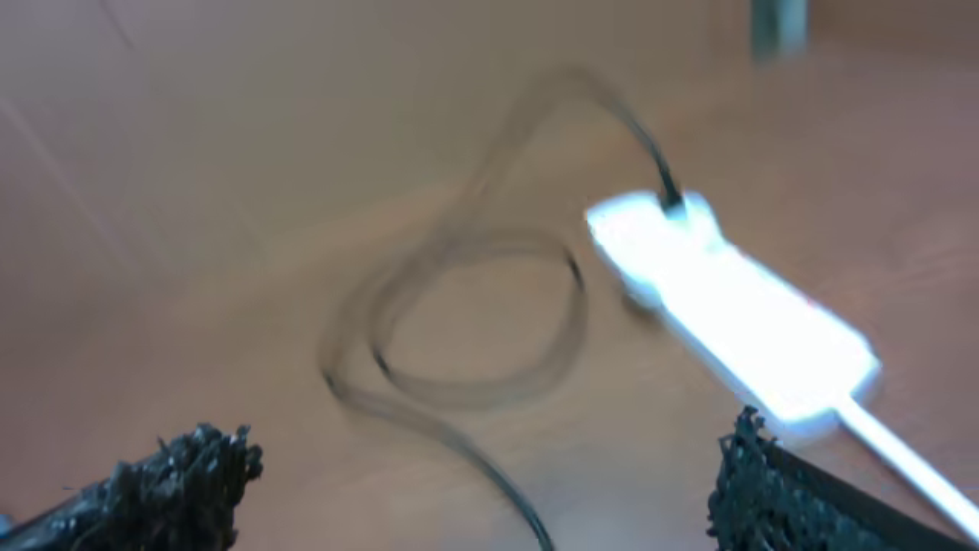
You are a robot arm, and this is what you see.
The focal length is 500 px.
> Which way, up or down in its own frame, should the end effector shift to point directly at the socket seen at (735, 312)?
The gripper should go down.
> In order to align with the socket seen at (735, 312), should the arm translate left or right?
Hmm, right.
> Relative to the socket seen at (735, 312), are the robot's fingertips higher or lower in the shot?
In the shot, the robot's fingertips appear lower than the socket seen at (735, 312).
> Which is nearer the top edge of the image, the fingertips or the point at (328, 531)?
The fingertips are nearer the top of the image than the point at (328, 531).
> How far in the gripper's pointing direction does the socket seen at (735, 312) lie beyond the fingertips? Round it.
18 cm or so.
